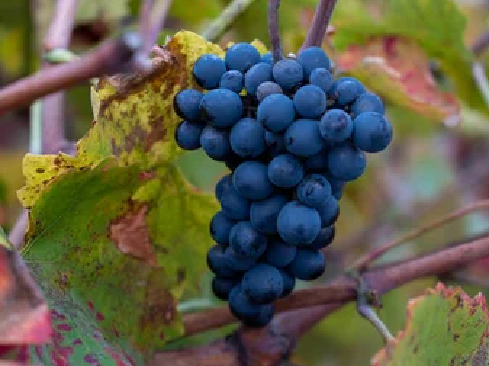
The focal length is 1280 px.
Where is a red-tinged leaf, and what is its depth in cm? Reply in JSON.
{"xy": [401, 76], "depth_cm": 67.9}
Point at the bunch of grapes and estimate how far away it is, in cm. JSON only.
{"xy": [276, 166], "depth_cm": 50.5}
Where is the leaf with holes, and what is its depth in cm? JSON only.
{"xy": [116, 257], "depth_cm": 55.1}
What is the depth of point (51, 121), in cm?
67.0
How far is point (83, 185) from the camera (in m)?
0.528
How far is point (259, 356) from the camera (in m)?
0.581
